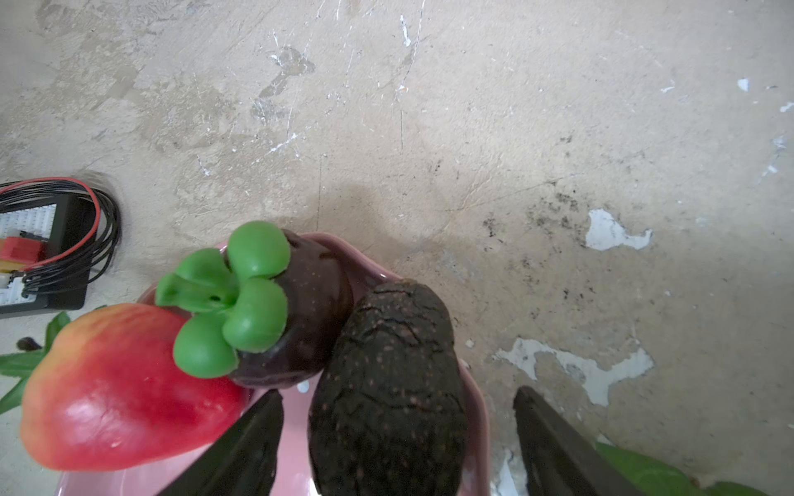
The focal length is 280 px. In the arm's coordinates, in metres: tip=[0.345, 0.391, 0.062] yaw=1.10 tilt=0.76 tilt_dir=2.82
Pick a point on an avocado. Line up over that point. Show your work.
Avocado: pixel (389, 387)
Spot straight below the gripper: (396, 406)
Gap right in the image ≈ 0.000 m
Gap up in the image ≈ 0.009 m
Image right, in the arm's axes = (cos(yaw), sin(yaw)) = (cos(1.10), sin(1.10)) = (0.454, 0.891)
Image up, in the arm's axes = (-sin(yaw), cos(yaw)) = (-0.891, 0.454)
Move = gap right · image right + gap up · image up = 0.000 · (0.454, 0.891) + 0.009 · (-0.891, 0.454) = (-0.008, 0.004) m
Target = tip + move = (0.345, 0.391) + (-0.008, 0.004) = (0.337, 0.395) m
Length of the move = √((-0.008)² + 0.004²) = 0.009 m
Lined up before the move (within 0.02 m)? 0.009 < 0.02, so yes
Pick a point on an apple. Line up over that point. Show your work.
Apple: pixel (116, 391)
Spot straight below the gripper: (396, 406)
Gap right in the image ≈ -0.101 m
Gap up in the image ≈ 0.002 m
Image right, in the arm's axes = (cos(yaw), sin(yaw)) = (cos(1.10), sin(1.10)) = (0.454, 0.891)
Image up, in the arm's axes = (-sin(yaw), cos(yaw)) = (-0.891, 0.454)
Move = gap right · image right + gap up · image up = -0.101 · (0.454, 0.891) + 0.002 · (-0.891, 0.454) = (-0.048, -0.089) m
Target = tip + move = (0.345, 0.391) + (-0.048, -0.089) = (0.297, 0.302) m
Length of the move = √((-0.048)² + (-0.089)²) = 0.101 m
Lined up before the move (within 0.02 m)? 0.101 ≥ 0.02, so no
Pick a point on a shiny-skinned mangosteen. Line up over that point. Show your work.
Shiny-skinned mangosteen: pixel (308, 308)
Spot straight below the gripper: (396, 406)
Gap right in the image ≈ -0.029 m
Gap up in the image ≈ 0.030 m
Image right, in the arm's axes = (cos(yaw), sin(yaw)) = (cos(1.10), sin(1.10)) = (0.454, 0.891)
Image up, in the arm's axes = (-sin(yaw), cos(yaw)) = (-0.891, 0.454)
Move = gap right · image right + gap up · image up = -0.029 · (0.454, 0.891) + 0.030 · (-0.891, 0.454) = (-0.040, -0.012) m
Target = tip + move = (0.345, 0.391) + (-0.040, -0.012) = (0.305, 0.379) m
Length of the move = √((-0.040)² + (-0.012)²) = 0.042 m
Lined up before the move (within 0.02 m)? 0.042 ≥ 0.02, so no
